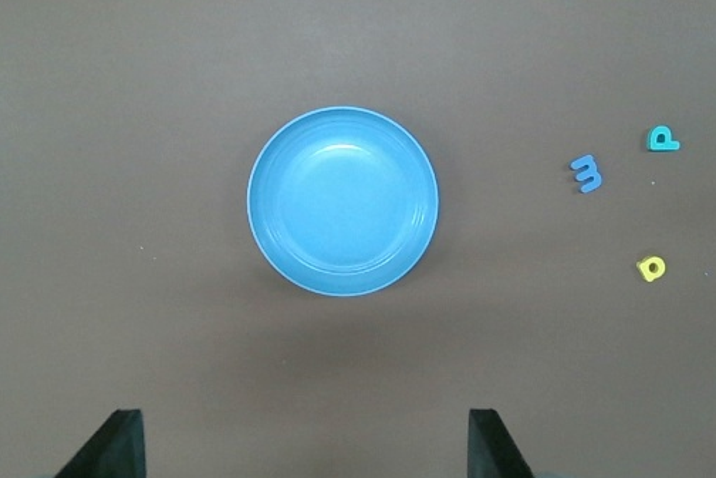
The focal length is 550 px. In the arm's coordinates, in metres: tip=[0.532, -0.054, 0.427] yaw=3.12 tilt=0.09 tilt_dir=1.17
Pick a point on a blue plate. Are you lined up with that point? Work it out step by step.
Blue plate: at (343, 194)
Going straight down, the gripper lands at: (346, 203)
Offset right in the image ~ -0.003 m
Offset up in the image ~ 0.009 m
Image right, in the arm's axes = (cos(yaw), sin(yaw)) = (cos(3.12), sin(3.12)) = (-1.000, 0.022)
Image up, in the arm's axes = (-sin(yaw), cos(yaw)) = (-0.022, -1.000)
Move = offset right * image right + offset up * image up = -0.003 * (-1.000, 0.022) + 0.009 * (-0.022, -1.000) = (0.003, -0.009) m
New position = tip + move = (0.532, -0.054) + (0.003, -0.009) = (0.535, -0.063) m
Distance to move = sqrt(0.003**2 + (-0.009)**2) = 0.009 m
Lined up (within 0.02 m)? 0.009 < 0.02, so yes
